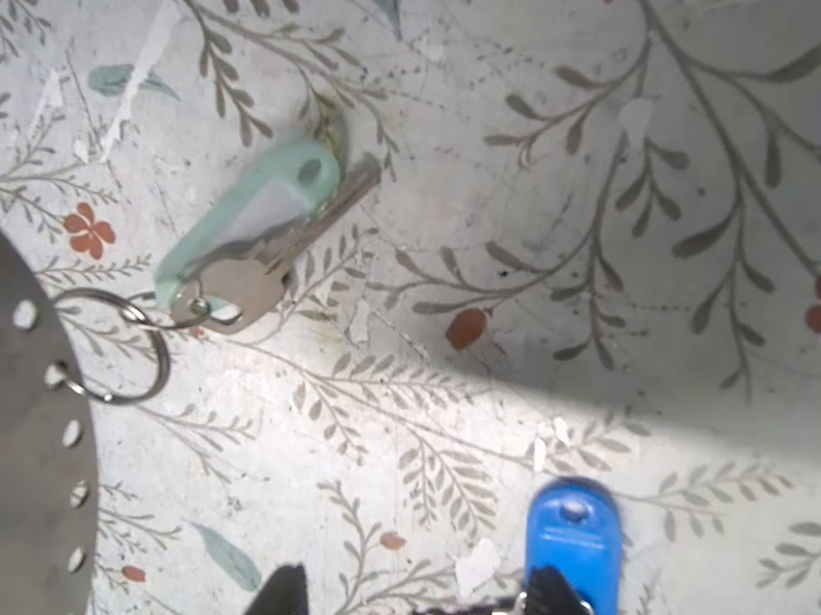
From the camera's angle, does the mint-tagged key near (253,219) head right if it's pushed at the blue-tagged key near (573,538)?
yes
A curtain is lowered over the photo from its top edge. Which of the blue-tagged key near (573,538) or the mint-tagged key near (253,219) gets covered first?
the mint-tagged key
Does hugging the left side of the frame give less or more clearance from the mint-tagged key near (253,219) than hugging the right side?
less
